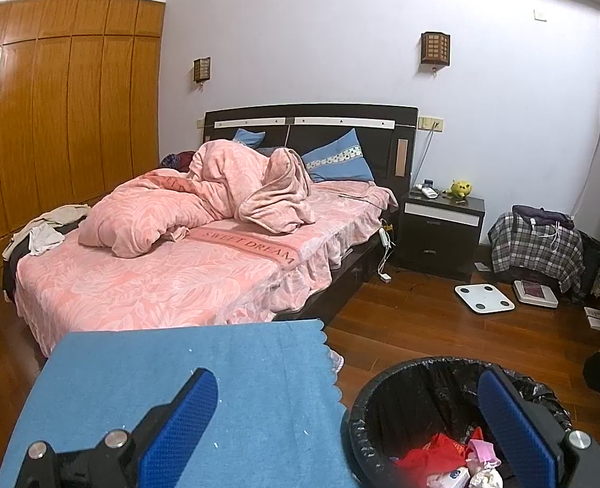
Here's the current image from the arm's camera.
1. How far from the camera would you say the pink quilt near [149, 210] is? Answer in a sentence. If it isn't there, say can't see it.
Seen from the camera, the pink quilt near [149, 210] lies at a depth of 110.4 cm.
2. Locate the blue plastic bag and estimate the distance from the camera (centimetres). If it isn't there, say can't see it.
can't see it
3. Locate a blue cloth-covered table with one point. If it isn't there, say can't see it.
[241, 413]
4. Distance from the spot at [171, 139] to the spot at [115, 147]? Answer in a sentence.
A straight line from the spot at [115, 147] to the spot at [171, 139] would be 65.5 cm long.
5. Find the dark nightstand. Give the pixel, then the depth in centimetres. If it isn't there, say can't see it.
[442, 228], 179.6 cm
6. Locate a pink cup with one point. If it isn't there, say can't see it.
can't see it
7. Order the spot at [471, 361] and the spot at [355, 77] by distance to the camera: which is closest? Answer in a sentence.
When the spot at [471, 361] and the spot at [355, 77] are compared by distance to the camera, the closer is the spot at [471, 361].
